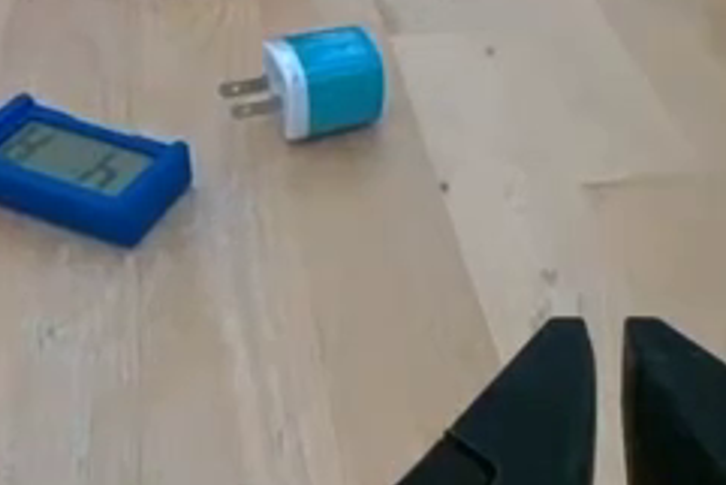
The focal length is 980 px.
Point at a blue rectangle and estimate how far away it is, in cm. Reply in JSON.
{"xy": [118, 215], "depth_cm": 28.0}
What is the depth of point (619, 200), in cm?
32.5
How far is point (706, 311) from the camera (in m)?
0.290
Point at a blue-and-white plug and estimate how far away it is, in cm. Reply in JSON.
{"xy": [317, 82], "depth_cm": 31.7}
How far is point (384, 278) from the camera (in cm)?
28.7
